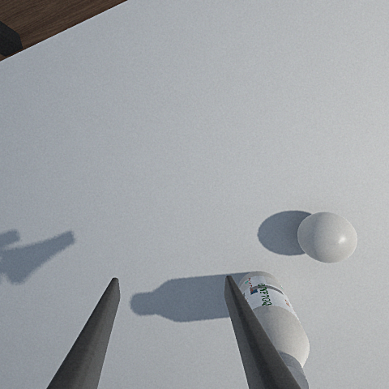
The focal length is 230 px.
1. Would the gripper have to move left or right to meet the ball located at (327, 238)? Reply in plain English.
Horizontally, the ball located at (327, 238) is offset from the gripper to the right.
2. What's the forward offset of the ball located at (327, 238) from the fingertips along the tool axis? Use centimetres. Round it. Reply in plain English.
The along-axis distance from the fingertips to the ball located at (327, 238) works out to 9 cm.
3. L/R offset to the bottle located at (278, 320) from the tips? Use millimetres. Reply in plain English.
With respect to the gripper tips, the lateral displacement of the bottle located at (278, 320) is 93 mm right.
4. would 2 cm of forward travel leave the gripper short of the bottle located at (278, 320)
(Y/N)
Y
